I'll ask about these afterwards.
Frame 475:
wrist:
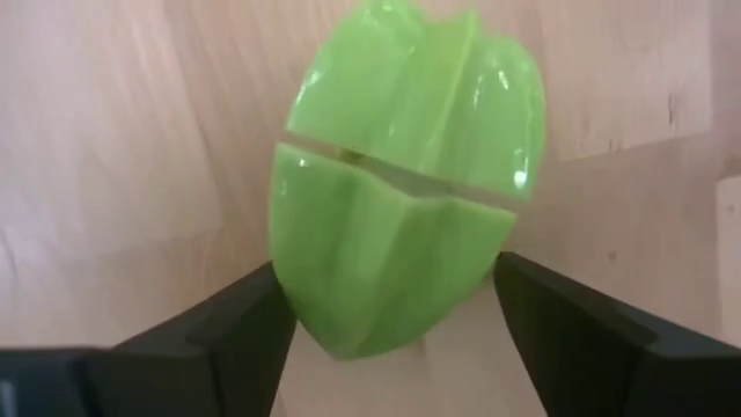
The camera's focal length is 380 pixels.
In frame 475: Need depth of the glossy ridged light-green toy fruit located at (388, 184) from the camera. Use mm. Roughly 73 millimeters.
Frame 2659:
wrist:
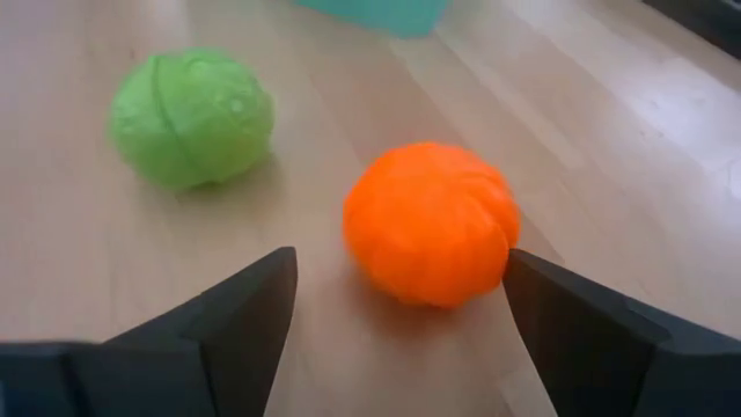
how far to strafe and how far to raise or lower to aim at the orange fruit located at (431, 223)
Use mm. 5 millimeters to the right, then 17 millimeters up.
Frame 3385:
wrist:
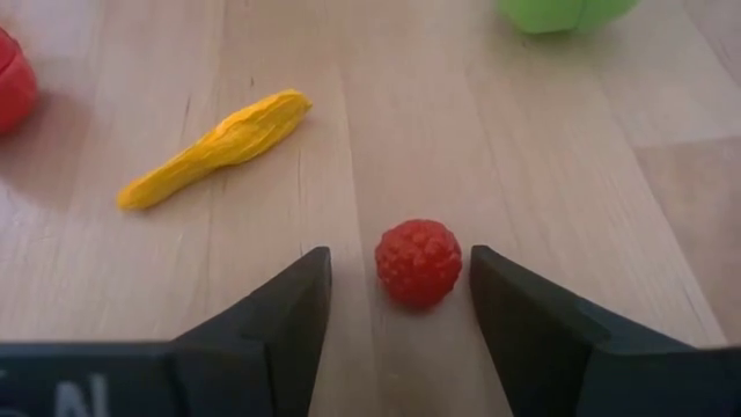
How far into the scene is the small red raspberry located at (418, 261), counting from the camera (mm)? Roughly 98 millimeters.
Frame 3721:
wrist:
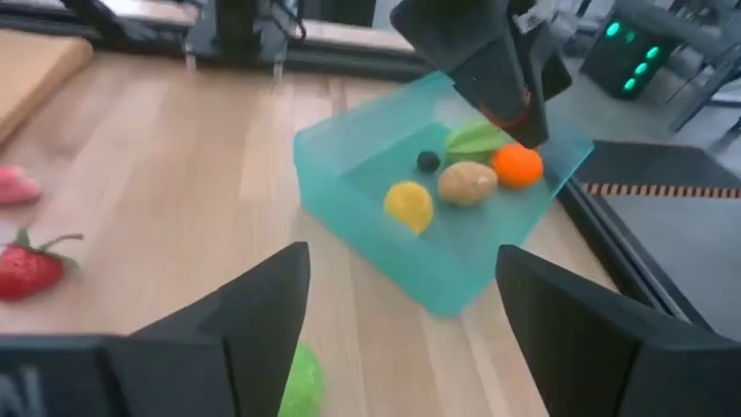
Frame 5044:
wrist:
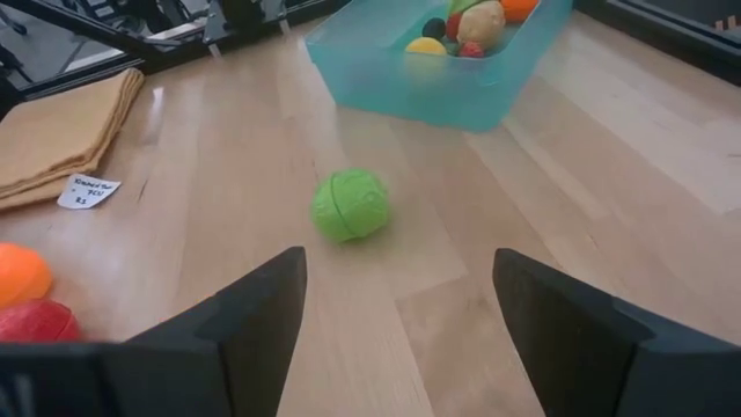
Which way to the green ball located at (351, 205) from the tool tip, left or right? Left.
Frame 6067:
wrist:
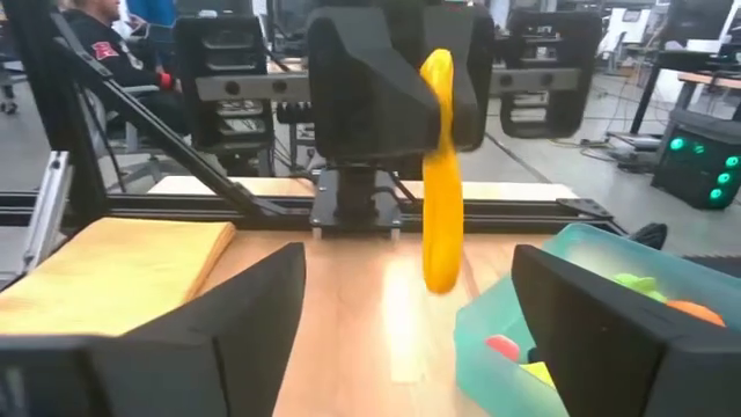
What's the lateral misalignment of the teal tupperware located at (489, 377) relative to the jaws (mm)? 78 millimeters to the right.
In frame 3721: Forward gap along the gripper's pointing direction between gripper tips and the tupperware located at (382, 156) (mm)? Roughly 304 millimeters.
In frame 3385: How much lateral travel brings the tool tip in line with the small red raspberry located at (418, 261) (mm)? 2 millimeters to the right.
